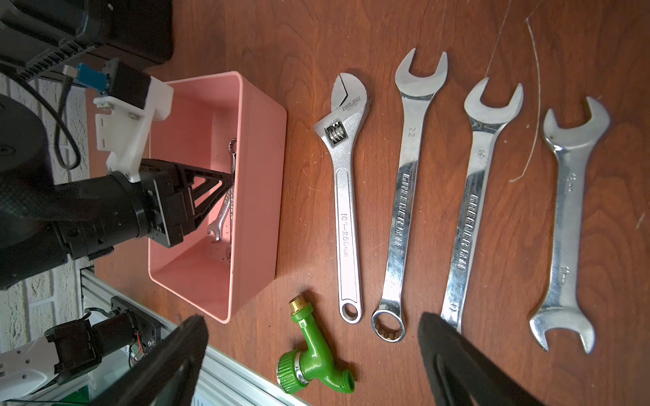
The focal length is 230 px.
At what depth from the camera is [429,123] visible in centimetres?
20.3

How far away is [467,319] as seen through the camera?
19.9 centimetres

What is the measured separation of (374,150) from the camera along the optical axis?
0.748ft

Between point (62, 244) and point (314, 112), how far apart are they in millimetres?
245

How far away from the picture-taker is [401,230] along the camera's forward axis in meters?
0.212

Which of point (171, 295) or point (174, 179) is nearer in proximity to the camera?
point (174, 179)

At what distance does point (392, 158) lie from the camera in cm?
22.0

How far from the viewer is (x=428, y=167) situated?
205 mm

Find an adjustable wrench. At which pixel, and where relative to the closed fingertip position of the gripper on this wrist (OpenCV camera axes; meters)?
[345,197], offset (0.030, -0.054, 0.143)

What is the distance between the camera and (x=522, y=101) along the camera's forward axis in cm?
16.9

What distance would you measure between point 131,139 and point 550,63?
0.345 metres

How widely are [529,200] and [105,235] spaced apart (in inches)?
13.54

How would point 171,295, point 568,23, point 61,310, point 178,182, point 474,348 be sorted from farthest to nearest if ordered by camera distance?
1. point 61,310
2. point 171,295
3. point 178,182
4. point 568,23
5. point 474,348

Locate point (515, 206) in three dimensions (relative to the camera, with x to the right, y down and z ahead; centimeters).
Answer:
(15.6, 0.4, 17.8)

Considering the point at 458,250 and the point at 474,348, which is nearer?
the point at 474,348

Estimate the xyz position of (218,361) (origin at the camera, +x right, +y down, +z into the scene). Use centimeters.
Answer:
(-15.8, 24.3, 36.9)

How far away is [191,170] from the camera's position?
24.0 centimetres

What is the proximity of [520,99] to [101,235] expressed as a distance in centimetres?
34.7
